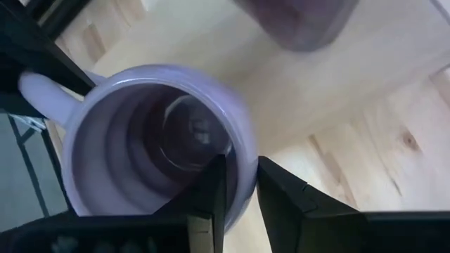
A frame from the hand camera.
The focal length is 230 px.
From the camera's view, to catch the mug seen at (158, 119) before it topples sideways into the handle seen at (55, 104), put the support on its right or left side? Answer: Left.
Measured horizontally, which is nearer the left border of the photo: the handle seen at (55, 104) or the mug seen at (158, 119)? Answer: The handle.
